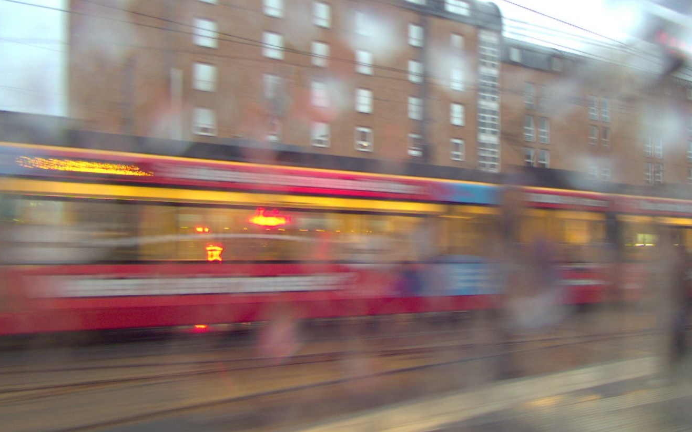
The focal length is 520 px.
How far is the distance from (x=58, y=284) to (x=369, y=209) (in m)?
5.30

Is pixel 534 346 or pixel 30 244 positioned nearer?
pixel 30 244

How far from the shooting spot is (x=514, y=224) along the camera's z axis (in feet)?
38.2

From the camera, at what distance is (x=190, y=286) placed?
29.3ft

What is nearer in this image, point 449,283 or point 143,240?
point 143,240

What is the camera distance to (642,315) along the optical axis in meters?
3.76

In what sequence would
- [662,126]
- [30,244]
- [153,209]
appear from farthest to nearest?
[153,209] > [30,244] > [662,126]

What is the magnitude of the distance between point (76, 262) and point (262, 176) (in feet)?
10.3

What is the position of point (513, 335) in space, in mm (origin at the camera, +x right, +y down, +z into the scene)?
(3772, 2594, 11240)

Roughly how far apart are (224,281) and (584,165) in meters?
45.2

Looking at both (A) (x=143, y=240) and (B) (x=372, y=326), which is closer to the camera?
(A) (x=143, y=240)

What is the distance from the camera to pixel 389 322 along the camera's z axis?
10.2m

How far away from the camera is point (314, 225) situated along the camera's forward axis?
9.91 meters

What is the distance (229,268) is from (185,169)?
176 centimetres

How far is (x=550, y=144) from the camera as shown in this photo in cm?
4535

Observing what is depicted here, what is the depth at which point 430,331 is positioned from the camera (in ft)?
34.4

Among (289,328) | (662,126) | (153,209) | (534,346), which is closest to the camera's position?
(662,126)

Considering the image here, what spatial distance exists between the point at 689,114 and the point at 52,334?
883cm

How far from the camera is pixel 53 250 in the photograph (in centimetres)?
826

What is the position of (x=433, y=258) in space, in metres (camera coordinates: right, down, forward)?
(1.84, 0.86, 10.72)

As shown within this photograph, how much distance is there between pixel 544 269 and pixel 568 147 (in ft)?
126

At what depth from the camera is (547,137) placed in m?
45.3

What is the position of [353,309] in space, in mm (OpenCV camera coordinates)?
(151, 1730, 9963)
